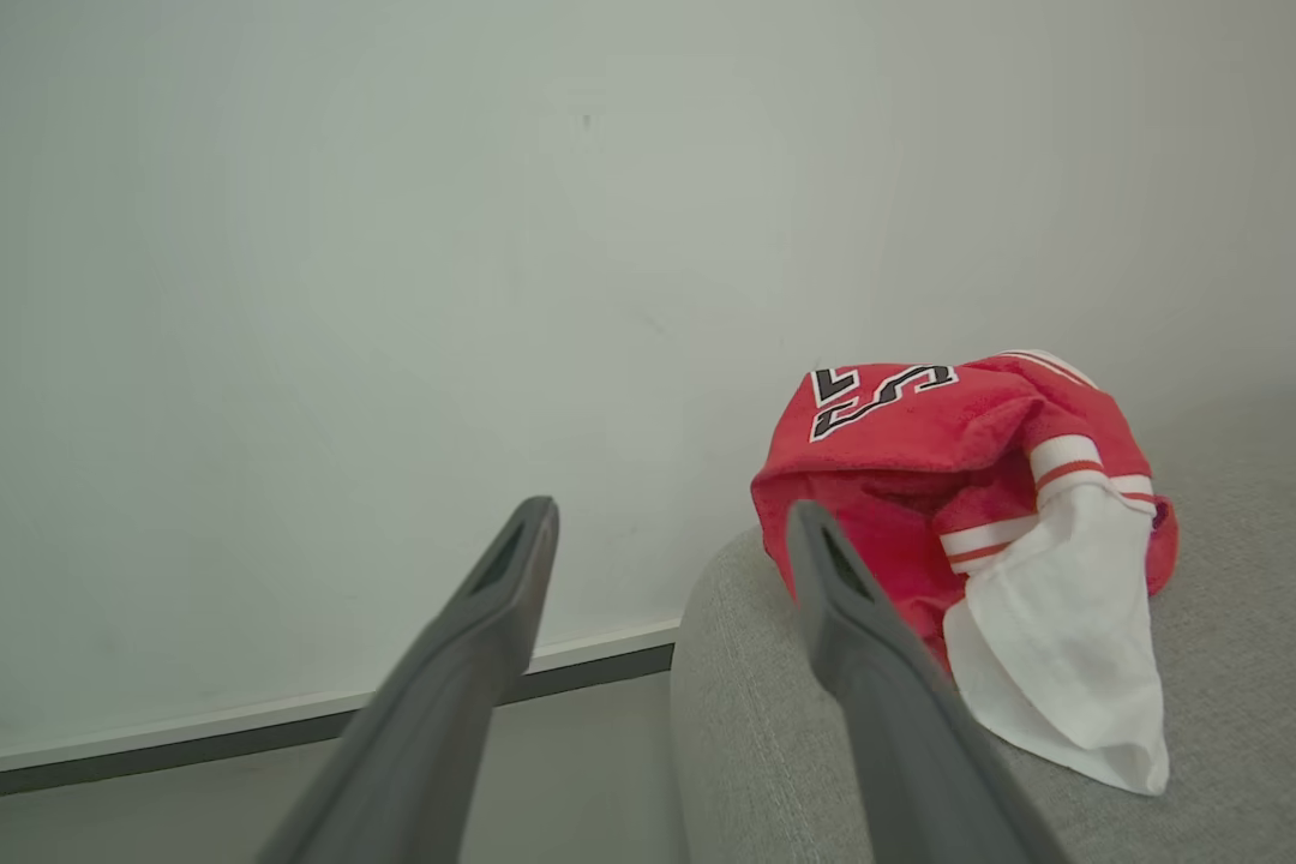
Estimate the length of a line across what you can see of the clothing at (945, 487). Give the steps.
True size ≈ 15.3 cm
Endpoints: (800, 386), (1148, 630)
Size in pixels = sqrt((1148 - 800)^2 + (630 - 386)^2) = 425 px
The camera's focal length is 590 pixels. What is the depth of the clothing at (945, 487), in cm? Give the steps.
Distance = focal length * true size / size in pixels = 590 * 15.3 / 425 = 21.2 cm
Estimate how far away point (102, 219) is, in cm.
43.5
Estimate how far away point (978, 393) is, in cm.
22.2
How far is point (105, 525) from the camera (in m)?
0.537
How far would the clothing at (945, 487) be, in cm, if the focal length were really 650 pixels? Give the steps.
Distance = focal length * true size / size in pixels = 650 * 15.3 / 425 = 23.4 cm
